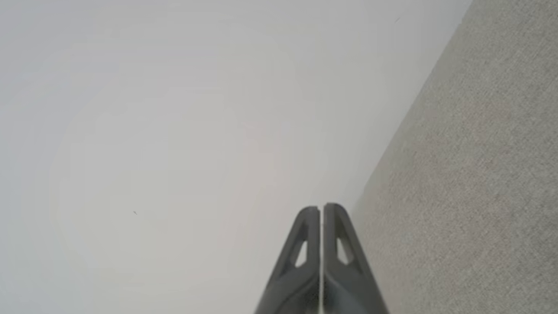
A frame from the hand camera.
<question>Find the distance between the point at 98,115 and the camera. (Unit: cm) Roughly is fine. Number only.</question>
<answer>58</answer>
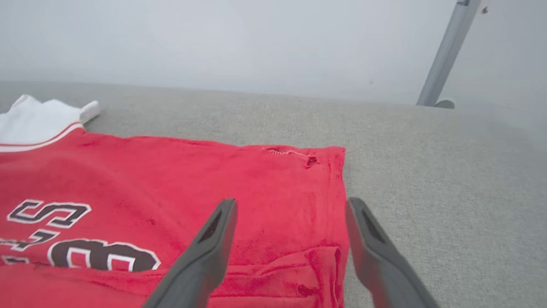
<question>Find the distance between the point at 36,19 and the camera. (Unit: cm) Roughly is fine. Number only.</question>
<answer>52</answer>
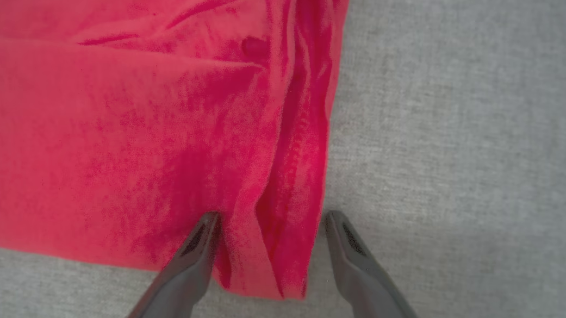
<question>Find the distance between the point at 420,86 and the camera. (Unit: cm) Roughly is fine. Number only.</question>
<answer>11</answer>
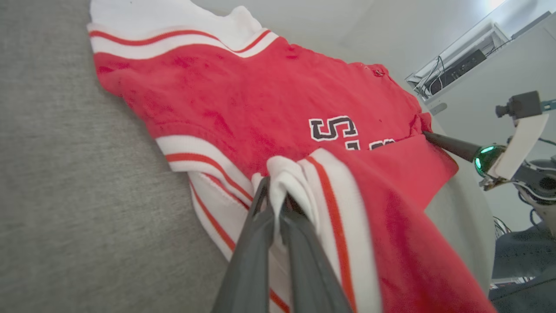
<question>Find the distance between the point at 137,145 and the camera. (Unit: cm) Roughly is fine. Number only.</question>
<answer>13</answer>
